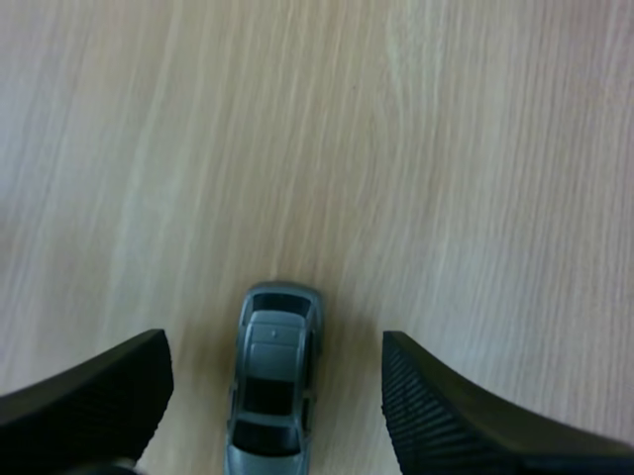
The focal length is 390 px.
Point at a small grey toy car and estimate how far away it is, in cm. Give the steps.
Pixel: (280, 333)
Edges: (233, 376), (313, 385)
Span in the image = sqrt((313 - 233)**2 + (385 - 376)**2) = 81 px
Actual span ~ 2.3 cm
Distance = focal length * actual span / span in the image = 390 * 2.3 / 81 = 11.1 cm
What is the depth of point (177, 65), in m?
0.14
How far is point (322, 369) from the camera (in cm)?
13.2
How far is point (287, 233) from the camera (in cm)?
13.4
